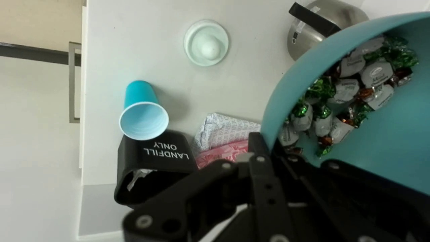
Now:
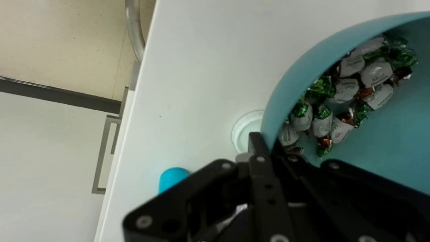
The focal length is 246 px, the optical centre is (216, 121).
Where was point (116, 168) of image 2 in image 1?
[83, 84]
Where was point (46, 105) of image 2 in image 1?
[12, 62]
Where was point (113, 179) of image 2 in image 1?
[83, 97]
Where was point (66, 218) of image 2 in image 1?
[51, 152]
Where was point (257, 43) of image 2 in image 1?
out of view
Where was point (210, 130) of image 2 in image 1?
[163, 42]
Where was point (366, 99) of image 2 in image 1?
moved
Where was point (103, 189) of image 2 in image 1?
[79, 119]
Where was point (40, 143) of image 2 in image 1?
[13, 94]
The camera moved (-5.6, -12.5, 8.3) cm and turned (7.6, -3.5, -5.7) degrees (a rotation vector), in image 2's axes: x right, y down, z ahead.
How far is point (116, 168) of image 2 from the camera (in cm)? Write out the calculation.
In image 1: (83, 84)
Lens distortion: small
Corrected for the turn = (83, 84) rotated by (-7.6, 3.5, 5.7) degrees = (106, 106)
Disparity in y = 106 - 168 = -62 px
Pixels from centre = 106 - 121 = -15 px
Depth = (focal length · move down - pixels from centre · move ahead) / disparity = (246 · (-12.5) - (-15) · 8.3) / (-62) = (-3075 - (-124.5)) / (-62) = -2950.5 / (-62) = 47.6 cm
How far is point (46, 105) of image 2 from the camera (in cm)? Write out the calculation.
In image 1: (12, 62)
Lens distortion: small
Corrected for the turn = (12, 62) rotated by (-7.6, 3.5, 5.7) degrees = (46, 80)
Disparity in y = 80 - 105 = -25 px
Pixels from centre = 80 - 121 = -41 px
Depth = (focal length · move down - pixels from centre · move ahead) / disparity = (246 · (-12.5) - (-41) · 8.3) / (-25) = (-3075 - (-340.3)) / (-25) = -2734.7 / (-25) = 109.4 cm
